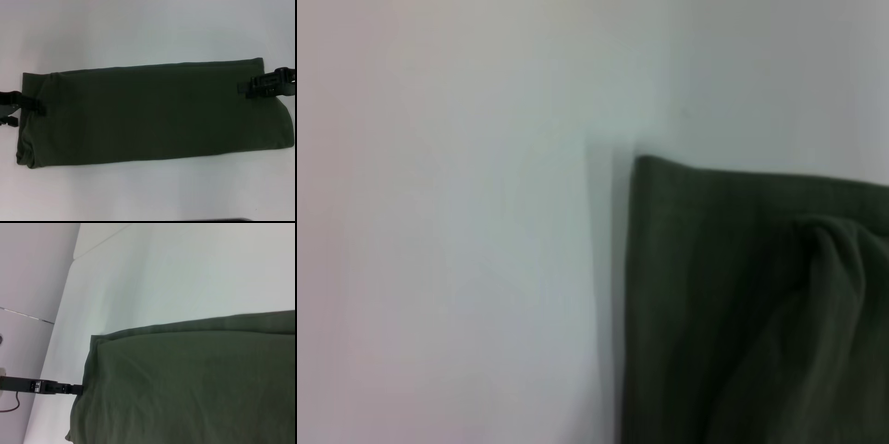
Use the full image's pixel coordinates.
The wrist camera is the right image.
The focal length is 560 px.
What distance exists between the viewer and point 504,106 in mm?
178

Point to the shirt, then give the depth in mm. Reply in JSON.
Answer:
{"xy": [741, 315], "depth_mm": 202}

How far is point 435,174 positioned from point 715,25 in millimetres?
125

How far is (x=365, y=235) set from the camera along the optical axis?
15.7 cm

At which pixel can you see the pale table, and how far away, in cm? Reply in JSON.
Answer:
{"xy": [446, 233], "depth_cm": 16.7}

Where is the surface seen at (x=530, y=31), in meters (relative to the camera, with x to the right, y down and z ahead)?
(-0.019, -0.063, 0.184)

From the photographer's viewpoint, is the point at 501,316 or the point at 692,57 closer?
the point at 501,316

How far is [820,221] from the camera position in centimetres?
20.1

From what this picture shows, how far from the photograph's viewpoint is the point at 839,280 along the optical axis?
0.191 m

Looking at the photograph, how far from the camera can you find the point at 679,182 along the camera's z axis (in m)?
0.201

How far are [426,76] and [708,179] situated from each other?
105 millimetres

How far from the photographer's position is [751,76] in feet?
0.744

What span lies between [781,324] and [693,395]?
0.127 feet

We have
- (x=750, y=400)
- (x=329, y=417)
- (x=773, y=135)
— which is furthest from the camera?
(x=773, y=135)

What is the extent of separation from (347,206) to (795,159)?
0.564ft

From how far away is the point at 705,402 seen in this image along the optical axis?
19.5cm

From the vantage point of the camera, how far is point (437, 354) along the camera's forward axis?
0.163 m

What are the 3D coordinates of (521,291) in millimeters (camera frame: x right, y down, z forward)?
(-21, 21, 176)

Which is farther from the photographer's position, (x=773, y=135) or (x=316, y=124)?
(x=773, y=135)
